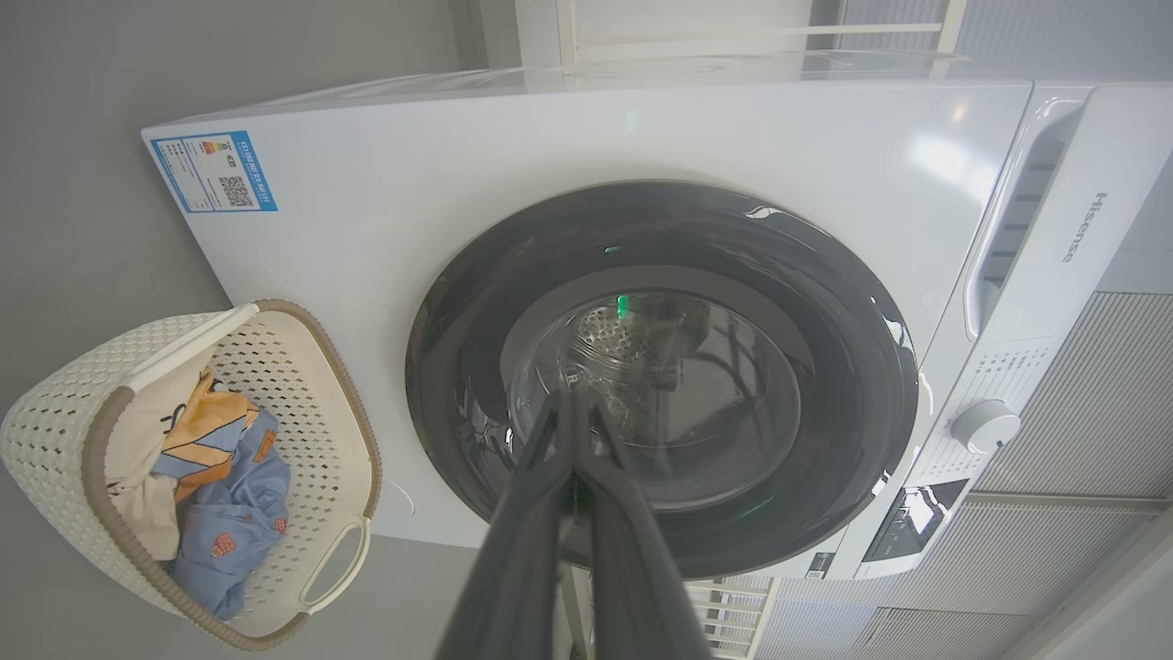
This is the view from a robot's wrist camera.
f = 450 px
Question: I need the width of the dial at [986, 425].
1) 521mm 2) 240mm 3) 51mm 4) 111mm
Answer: 3

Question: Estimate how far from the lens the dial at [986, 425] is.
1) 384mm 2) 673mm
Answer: 1

